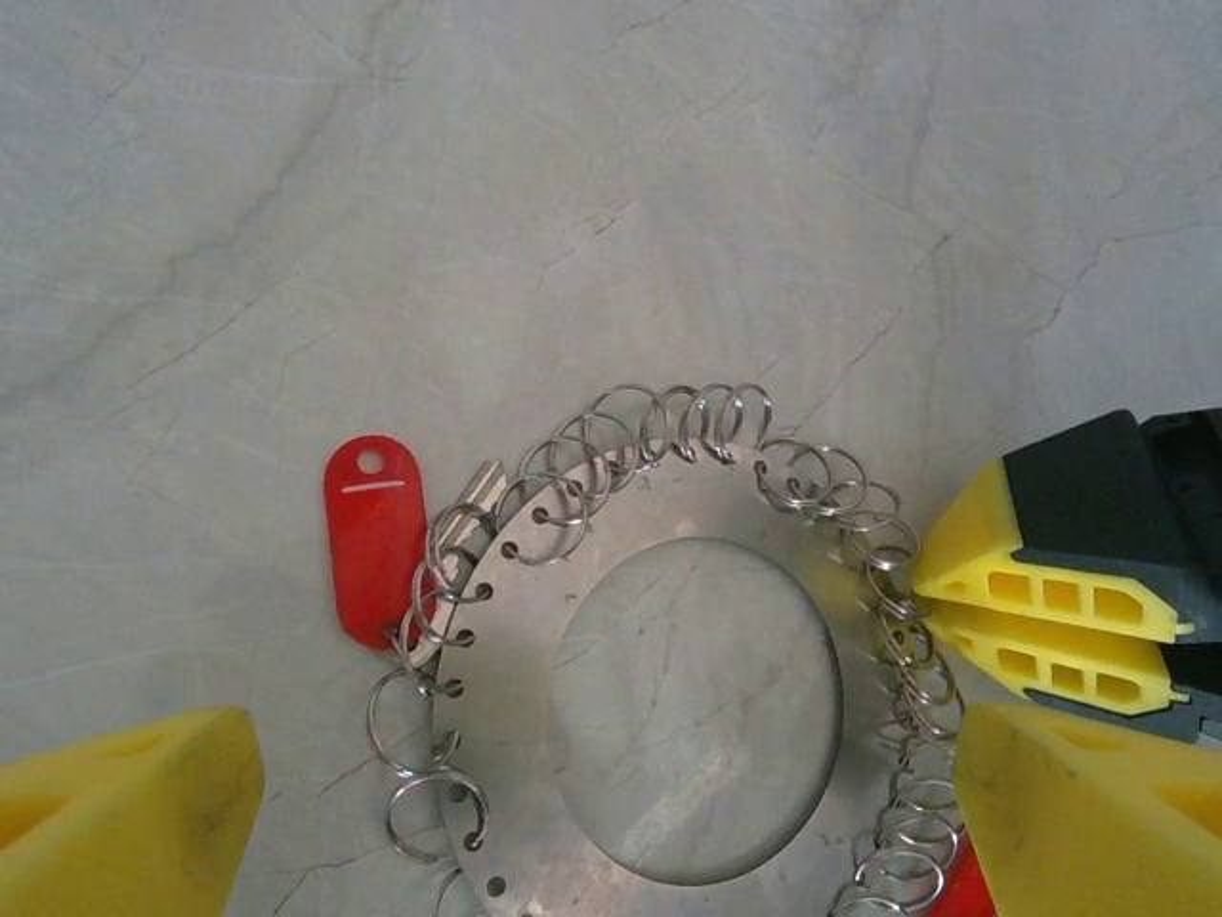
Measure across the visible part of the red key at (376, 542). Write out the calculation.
Physical span ≈ 2.1 cm
Opposite edges: (331, 547), (424, 537)
Span in pixels = sqrt((424 - 331)^2 + (547 - 537)^2) = 94 px
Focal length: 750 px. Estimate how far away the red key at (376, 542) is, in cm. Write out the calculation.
Distance = focal length * physical span / span in pixels = 750 * 2.1 / 94 = 16.8 cm
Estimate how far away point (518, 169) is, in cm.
20.2
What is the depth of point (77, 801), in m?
0.069
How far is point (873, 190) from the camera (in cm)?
24.7
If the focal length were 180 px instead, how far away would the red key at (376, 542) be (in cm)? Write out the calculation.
Distance = focal length * physical span / span in pixels = 180 * 2.1 / 94 = 4.0 cm
